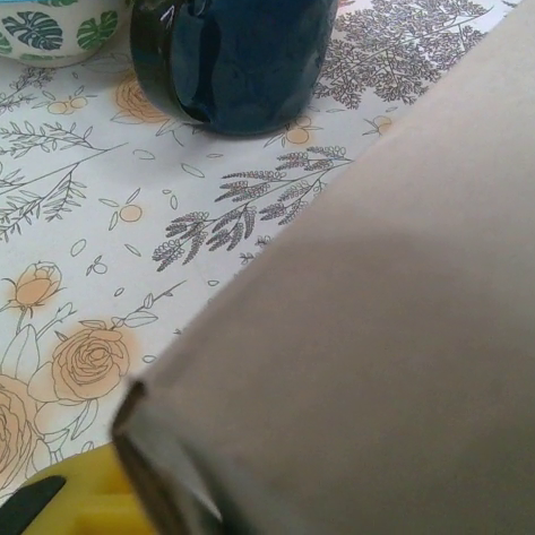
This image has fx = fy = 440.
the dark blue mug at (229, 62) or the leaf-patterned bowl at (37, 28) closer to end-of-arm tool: the dark blue mug
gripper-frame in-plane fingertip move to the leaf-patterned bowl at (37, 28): left 10.0 cm, up 8.1 cm
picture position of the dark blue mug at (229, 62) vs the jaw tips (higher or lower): higher
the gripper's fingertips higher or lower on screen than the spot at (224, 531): higher
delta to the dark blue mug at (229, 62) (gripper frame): left 1.7 cm, up 6.8 cm, forward 12.1 cm
